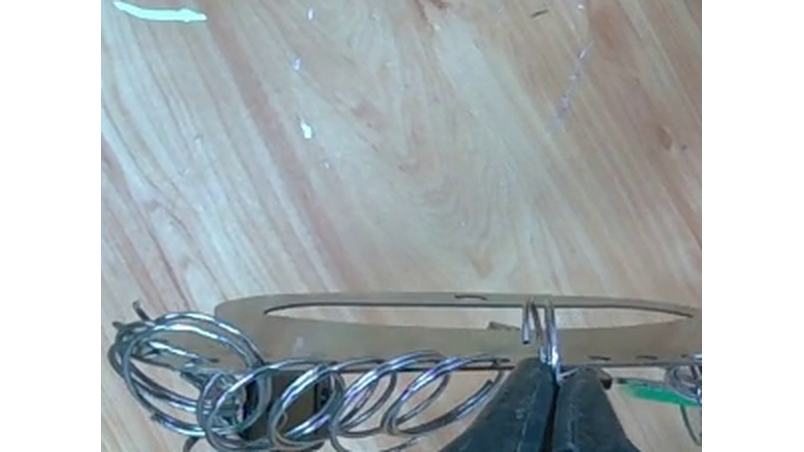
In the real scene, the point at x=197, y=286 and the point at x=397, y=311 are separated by 7.4 centimeters, point to point.
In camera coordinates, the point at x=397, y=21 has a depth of 35.4 centimeters.
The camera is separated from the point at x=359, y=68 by 35.2 centimeters.
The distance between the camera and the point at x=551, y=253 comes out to 33.4 centimeters.
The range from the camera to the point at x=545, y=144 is 34.1 centimeters.
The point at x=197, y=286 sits 34.4 centimeters from the camera.
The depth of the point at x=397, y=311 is 33.6 centimeters.
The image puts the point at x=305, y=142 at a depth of 34.9 centimeters.
